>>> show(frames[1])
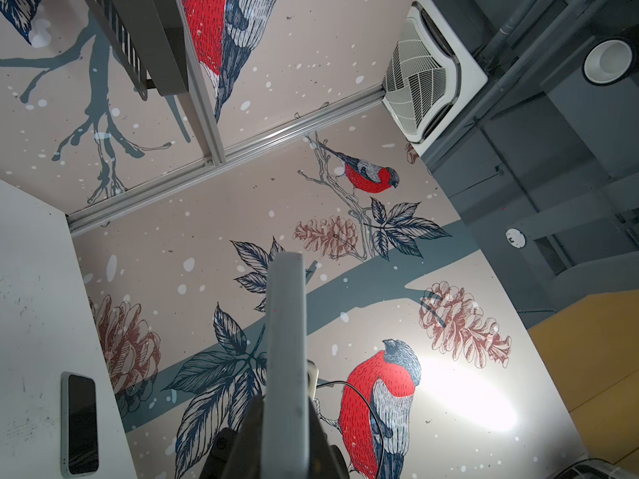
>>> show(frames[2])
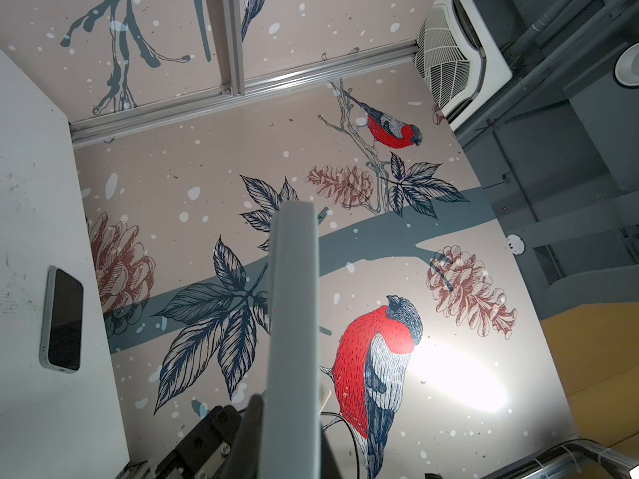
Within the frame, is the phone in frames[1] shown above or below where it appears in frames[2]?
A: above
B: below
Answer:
B
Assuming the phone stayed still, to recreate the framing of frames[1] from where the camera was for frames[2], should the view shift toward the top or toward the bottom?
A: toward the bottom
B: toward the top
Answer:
B
